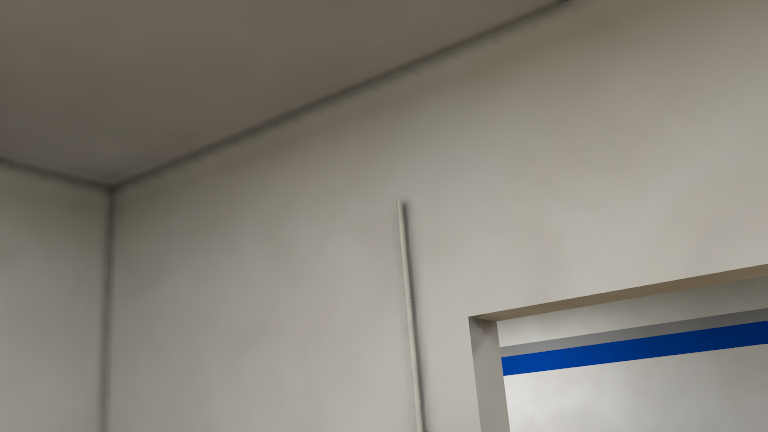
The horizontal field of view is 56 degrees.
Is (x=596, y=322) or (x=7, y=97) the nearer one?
(x=7, y=97)

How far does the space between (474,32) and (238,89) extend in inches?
26.01

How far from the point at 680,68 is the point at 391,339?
35.65 inches

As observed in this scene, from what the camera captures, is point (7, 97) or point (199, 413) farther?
point (199, 413)

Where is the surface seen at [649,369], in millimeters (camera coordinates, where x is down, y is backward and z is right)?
(1042, -4871, 1802)

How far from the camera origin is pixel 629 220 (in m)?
1.496

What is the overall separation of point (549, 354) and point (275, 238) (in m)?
3.687

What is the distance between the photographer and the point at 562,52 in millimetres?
1662

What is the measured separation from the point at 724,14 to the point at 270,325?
136.9cm

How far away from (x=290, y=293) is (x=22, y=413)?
0.934 m

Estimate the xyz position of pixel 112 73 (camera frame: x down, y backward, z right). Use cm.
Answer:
(-36.4, -183.3, -69.4)

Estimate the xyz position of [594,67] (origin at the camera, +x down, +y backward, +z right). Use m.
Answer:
(-0.333, -1.609, 0.472)

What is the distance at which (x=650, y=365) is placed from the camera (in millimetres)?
4873

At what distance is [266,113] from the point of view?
2.127m

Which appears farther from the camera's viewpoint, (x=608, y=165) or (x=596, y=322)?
(x=596, y=322)

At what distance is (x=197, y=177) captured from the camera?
2349 millimetres

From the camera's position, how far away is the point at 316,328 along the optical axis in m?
1.932

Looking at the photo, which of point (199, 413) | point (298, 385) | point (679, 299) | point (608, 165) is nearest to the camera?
point (608, 165)

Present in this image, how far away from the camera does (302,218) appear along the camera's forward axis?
2.040 metres

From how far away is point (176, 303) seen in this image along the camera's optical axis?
7.506 feet

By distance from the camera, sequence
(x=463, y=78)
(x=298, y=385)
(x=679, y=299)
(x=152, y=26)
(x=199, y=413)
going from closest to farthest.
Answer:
(x=152, y=26) → (x=463, y=78) → (x=298, y=385) → (x=199, y=413) → (x=679, y=299)

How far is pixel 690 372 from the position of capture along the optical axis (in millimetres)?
4719

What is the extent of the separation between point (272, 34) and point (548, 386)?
4.186 meters
